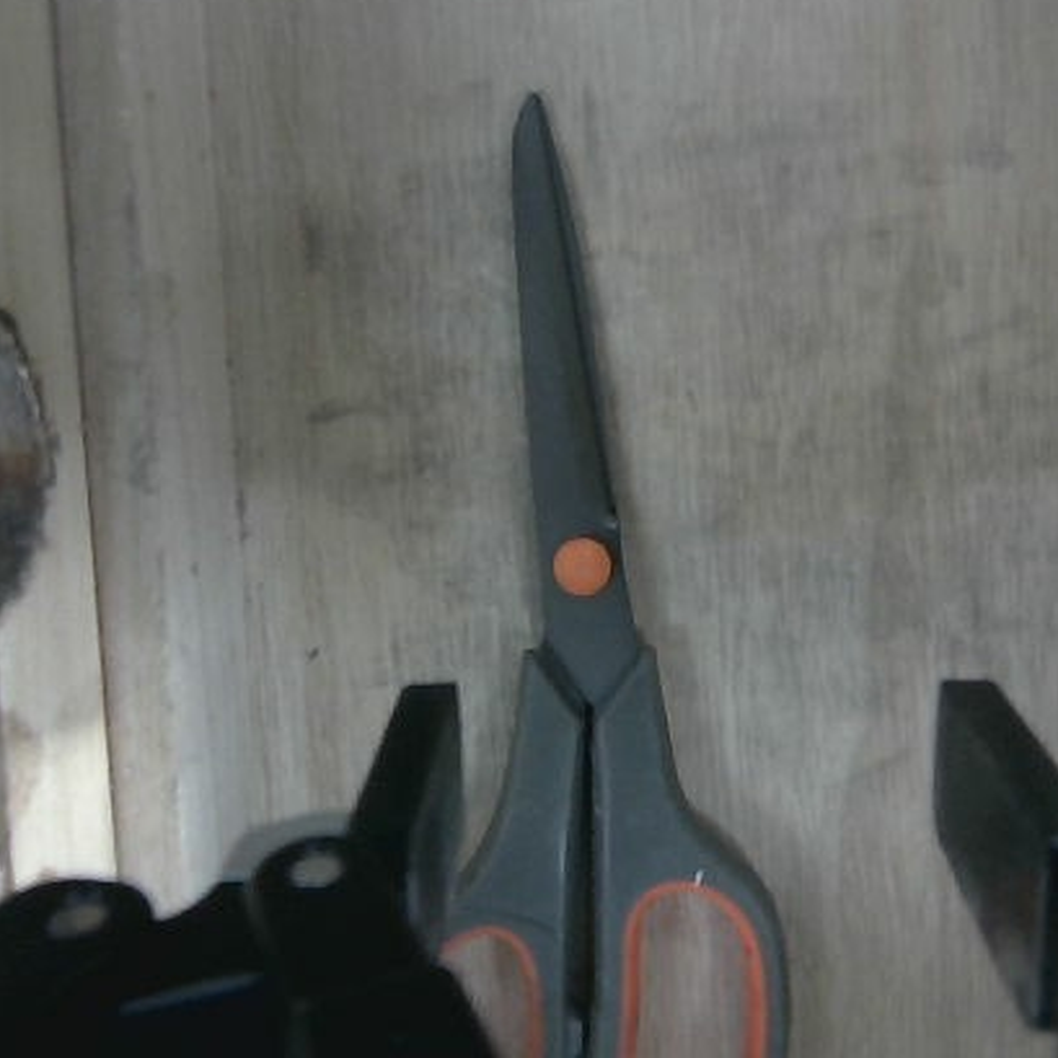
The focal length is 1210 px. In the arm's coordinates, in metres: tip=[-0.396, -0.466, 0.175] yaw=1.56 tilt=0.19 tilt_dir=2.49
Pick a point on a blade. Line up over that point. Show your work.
Blade: at (585, 629)
Where the gripper would land: (657, 644)
Gap right in the picture ~ -0.013 m
Gap up in the picture ~ 0.003 m
Picture right, in the arm's axes = (cos(yaw), sin(yaw)) = (cos(1.56), sin(1.56)) = (0.011, 1.000)
Picture up, in the arm's axes = (-sin(yaw), cos(yaw)) = (-1.000, 0.011)
Move = gap right * picture right + gap up * picture up = -0.013 * (0.011, 1.000) + 0.003 * (-1.000, 0.011) = (-0.003, -0.013) m
New position = tip + move = (-0.396, -0.466) + (-0.003, -0.013) = (-0.399, -0.479) m
Distance to move = sqrt((-0.003)**2 + (-0.013)**2) = 0.013 m
Lined up before the move (within 0.02 m)? 0.013 < 0.02, so yes
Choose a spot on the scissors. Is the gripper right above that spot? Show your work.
Scissors: at (598, 836)
Where the gripper would land: (657, 644)
Gap right in the picture ~ -0.012 m
Gap up in the picture ~ -0.032 m
Picture right, in the arm's axes = (cos(yaw), sin(yaw)) = (cos(1.56), sin(1.56)) = (0.011, 1.000)
Picture up, in the arm's axes = (-sin(yaw), cos(yaw)) = (-1.000, 0.011)
Move = gap right * picture right + gap up * picture up = -0.012 * (0.011, 1.000) + (-0.032) * (-1.000, 0.011) = (0.032, -0.012) m
New position = tip + move = (-0.396, -0.466) + (0.032, -0.012) = (-0.364, -0.478) m
Distance to move = sqrt(0.032**2 + (-0.012)**2) = 0.034 m
Lined up (within 0.02 m)? 0.034 >= 0.02, so no
